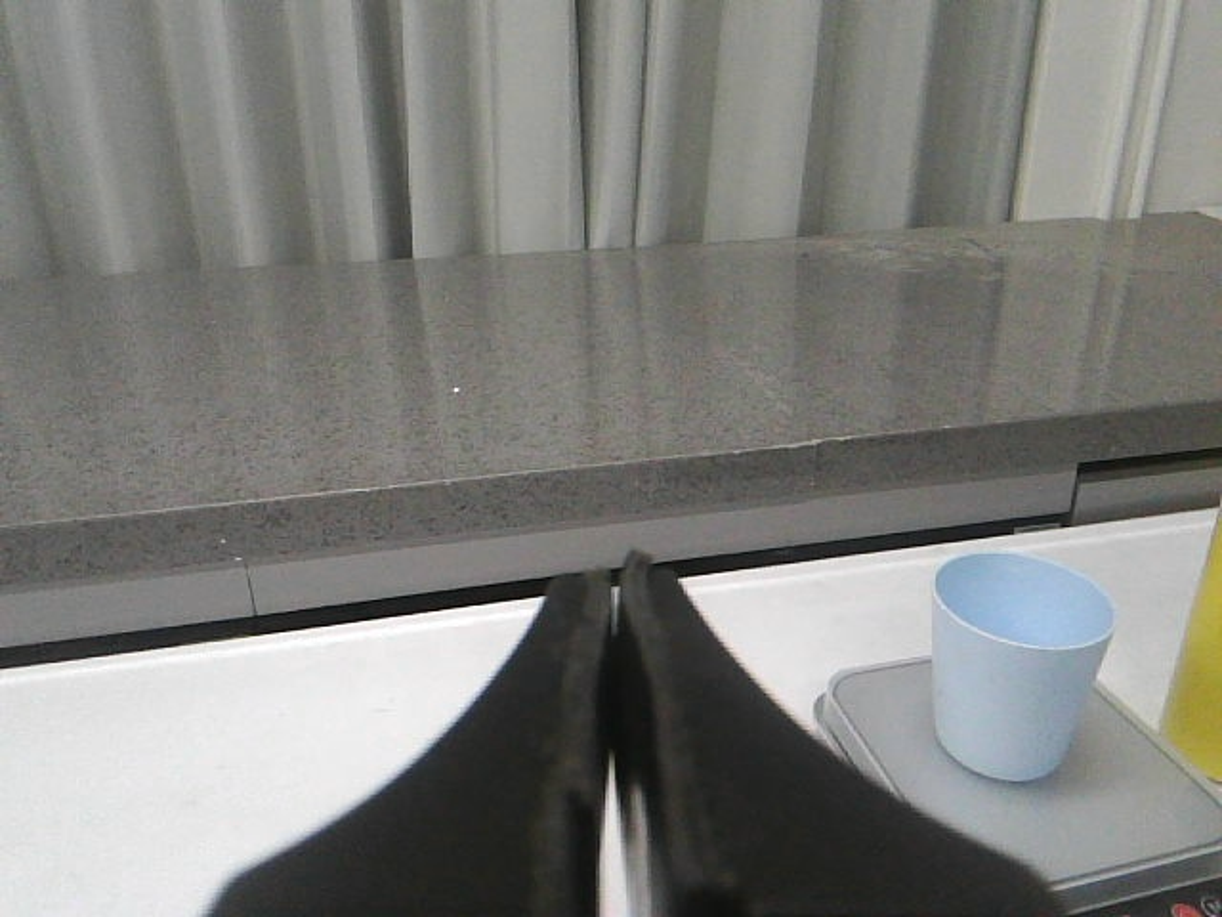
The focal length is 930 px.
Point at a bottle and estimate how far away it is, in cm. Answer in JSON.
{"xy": [1194, 698], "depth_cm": 47.2}
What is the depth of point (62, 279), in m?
1.080
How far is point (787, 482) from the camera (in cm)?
64.0
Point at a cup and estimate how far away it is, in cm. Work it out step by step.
Position in the image: (1024, 625)
Edges: (1023, 556), (1023, 780)
Size in pixels = 780 - 556 = 224 px
True size ~ 10.0 cm
Distance from the camera = focal length * true size / size in pixels = 930 * 10.0 / 224 = 41.5 cm
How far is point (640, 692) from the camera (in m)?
0.096
